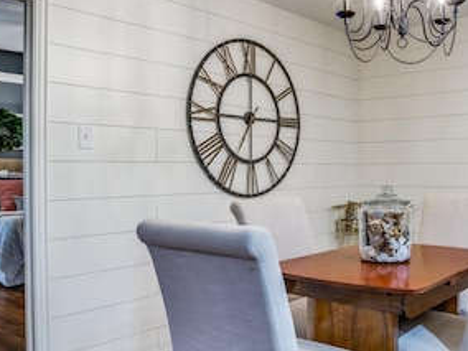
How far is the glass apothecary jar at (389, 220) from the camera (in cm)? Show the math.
Endpoints: (385, 185), (385, 263)
Actual size ≈ 33.4 cm
Size in pixels = 263 − 185 = 78 px
Focal length ≈ 530 px
Distance = focal length × actual size / size in pixels = 530 × 33.4 / 78 = 226.9 cm
